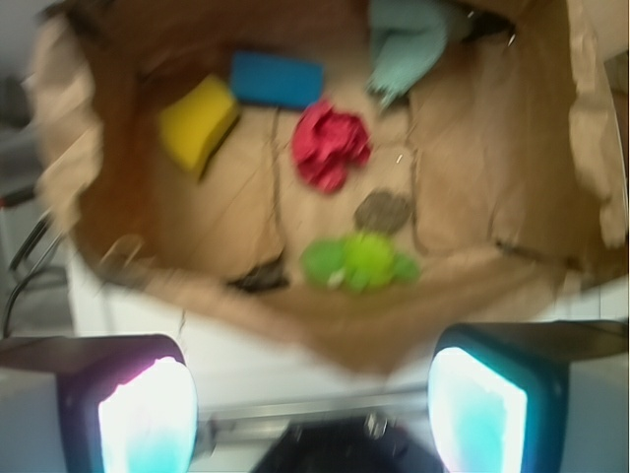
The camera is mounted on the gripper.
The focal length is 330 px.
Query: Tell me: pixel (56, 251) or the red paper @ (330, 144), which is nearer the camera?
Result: That would be the red paper @ (330, 144).
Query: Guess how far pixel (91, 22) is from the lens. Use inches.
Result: It's 5.6in away.
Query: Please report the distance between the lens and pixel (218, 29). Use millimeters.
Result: It's roughly 208mm from the lens.
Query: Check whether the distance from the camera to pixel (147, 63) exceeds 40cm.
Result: no
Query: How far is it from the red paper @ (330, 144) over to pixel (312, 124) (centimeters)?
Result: My estimate is 1.6cm.
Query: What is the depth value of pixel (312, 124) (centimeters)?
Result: 18.9cm.
